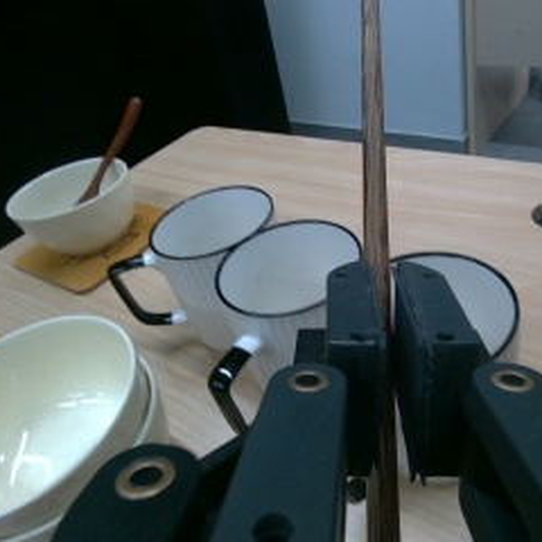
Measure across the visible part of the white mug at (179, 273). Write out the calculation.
Real size ≈ 10.5 cm
Opposite edges: (163, 324), (206, 193)
Size in pixels = √((206 - 163)² + (324 - 193)²) = 138 px
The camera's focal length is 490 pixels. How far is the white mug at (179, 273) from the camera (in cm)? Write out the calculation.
Depth = focal length × real size / size in pixels = 490 × 10.5 / 138 = 37.3 cm
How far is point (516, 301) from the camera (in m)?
0.230
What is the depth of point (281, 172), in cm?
58.6
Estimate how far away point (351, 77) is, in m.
1.776
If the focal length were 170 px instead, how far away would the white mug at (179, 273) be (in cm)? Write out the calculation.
Depth = focal length × real size / size in pixels = 170 × 10.5 / 138 = 12.9 cm
